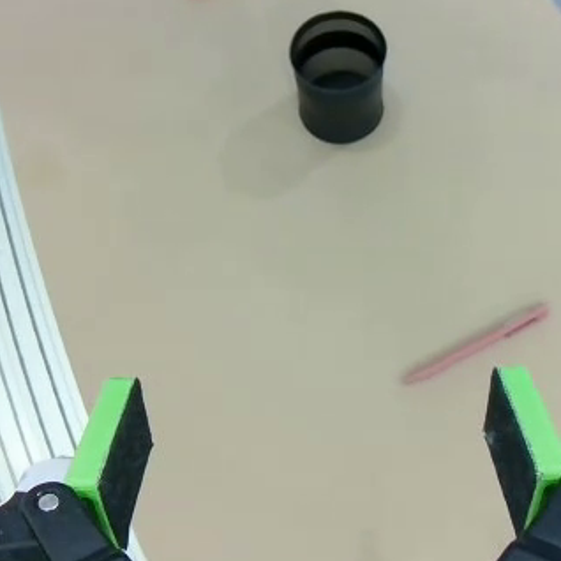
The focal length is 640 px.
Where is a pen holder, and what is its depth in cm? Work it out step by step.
Location: (336, 48)
Opposite edges: (337, 13), (337, 142)
Size in pixels = 142 - 13 = 129 px
Real size: about 11.9 cm
Distance from the camera = focal length * real size / size in pixels = 640 * 11.9 / 129 = 59.0 cm
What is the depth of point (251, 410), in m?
0.524
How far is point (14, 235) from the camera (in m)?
0.744
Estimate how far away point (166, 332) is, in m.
0.554
